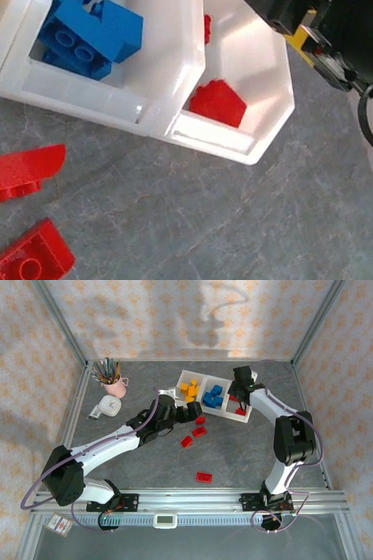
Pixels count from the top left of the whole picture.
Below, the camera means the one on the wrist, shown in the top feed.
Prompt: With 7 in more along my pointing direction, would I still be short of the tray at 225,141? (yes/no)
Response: yes

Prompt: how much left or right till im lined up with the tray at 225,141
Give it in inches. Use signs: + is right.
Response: 1.8

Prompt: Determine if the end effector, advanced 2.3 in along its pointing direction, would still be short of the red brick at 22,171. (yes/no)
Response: yes

